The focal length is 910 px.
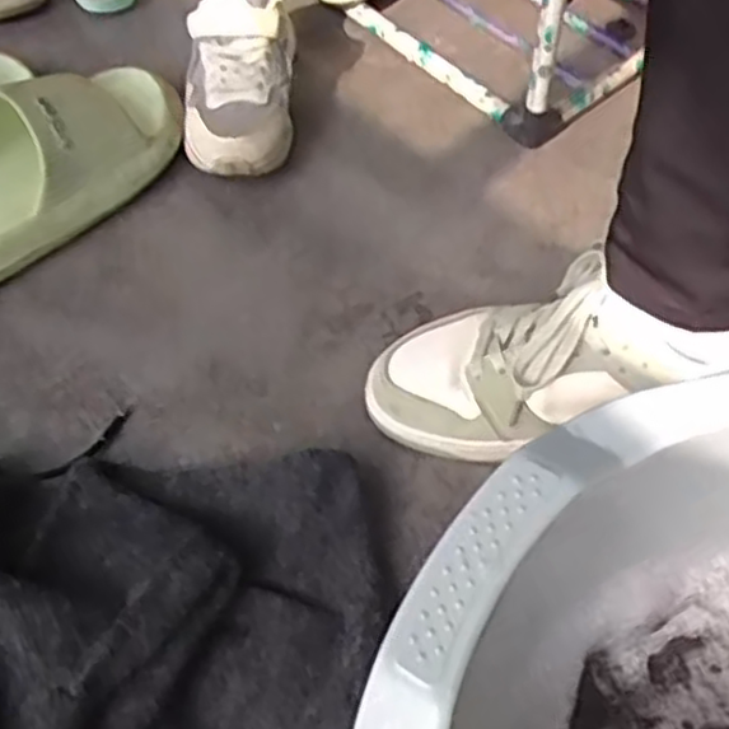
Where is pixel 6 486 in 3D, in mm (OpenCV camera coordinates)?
(-199, 68, 508)

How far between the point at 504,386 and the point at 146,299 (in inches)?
10.31

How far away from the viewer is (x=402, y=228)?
2.111 ft

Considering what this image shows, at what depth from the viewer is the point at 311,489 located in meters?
0.495

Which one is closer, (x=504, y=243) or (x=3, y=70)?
(x=504, y=243)

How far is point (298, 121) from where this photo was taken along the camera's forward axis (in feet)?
2.329

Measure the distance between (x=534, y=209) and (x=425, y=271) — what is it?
0.098 metres

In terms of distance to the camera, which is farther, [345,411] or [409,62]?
[409,62]

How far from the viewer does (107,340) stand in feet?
1.945

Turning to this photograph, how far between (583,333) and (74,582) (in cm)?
28.8

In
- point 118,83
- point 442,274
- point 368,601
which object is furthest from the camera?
point 118,83

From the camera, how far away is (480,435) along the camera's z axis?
519 millimetres

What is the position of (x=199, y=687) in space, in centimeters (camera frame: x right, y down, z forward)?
(-8.2, 16.0, 45.4)

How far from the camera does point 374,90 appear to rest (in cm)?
72.6

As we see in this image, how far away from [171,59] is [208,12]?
8.9 centimetres

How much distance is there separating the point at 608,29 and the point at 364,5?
0.204 metres

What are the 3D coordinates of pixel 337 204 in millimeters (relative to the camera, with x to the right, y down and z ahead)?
(-19, -118, 663)

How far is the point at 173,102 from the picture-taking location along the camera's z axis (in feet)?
2.239

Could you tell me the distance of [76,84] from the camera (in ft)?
2.080

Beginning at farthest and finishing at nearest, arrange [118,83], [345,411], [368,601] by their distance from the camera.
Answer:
1. [118,83]
2. [345,411]
3. [368,601]

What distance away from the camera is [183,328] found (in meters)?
0.598

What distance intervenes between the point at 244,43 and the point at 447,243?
0.680 ft

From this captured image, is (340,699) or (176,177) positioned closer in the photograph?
(340,699)
